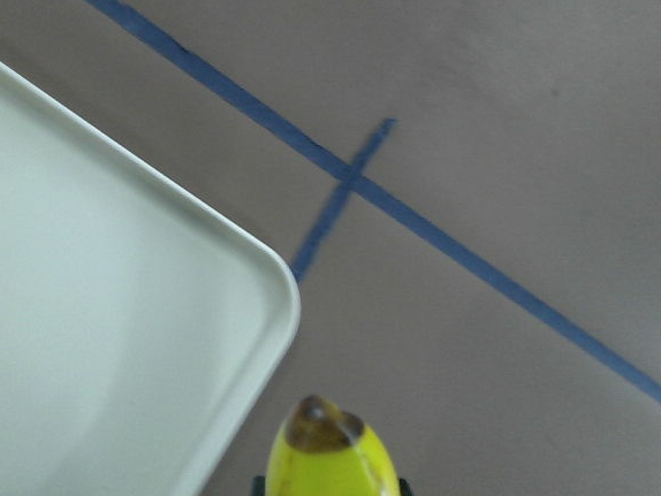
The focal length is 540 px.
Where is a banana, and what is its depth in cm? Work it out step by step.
Pixel: (327, 452)
Endpoints: (272, 445), (382, 445)
Size in pixels = 382 - 272 = 110 px
Physical size ≈ 2.5 cm
Distance = focal length * physical size / size in pixels = 540 * 2.5 / 110 = 12.3 cm
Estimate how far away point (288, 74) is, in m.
0.261
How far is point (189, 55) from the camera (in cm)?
25.1
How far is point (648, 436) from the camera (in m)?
0.317
